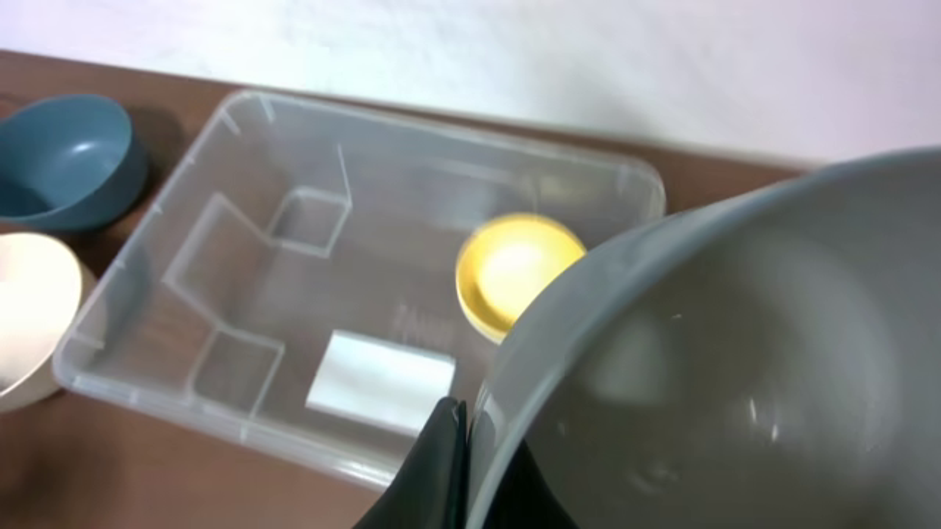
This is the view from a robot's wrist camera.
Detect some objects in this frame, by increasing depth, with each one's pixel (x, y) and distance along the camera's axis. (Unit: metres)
yellow cup: [507, 262], 0.436 m
clear plastic bin: [288, 291], 0.479 m

